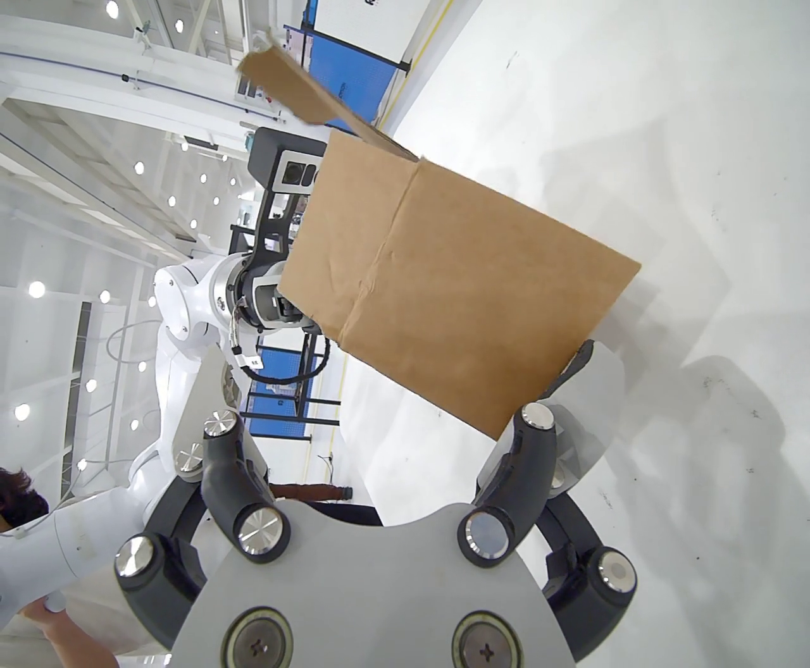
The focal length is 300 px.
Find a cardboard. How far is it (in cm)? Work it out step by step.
Location: (397, 302)
Opposite edges: (335, 340), (440, 167)
Apparent size = sqrt((440 - 335)**2 + (340 - 167)**2) = 202 px
Physical size ~ 8.1 cm
Depth = focal length * physical size / apparent size = 300 * 8.1 / 202 = 12.0 cm
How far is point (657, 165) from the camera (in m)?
0.120
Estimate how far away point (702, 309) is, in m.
0.099
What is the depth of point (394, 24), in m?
2.192
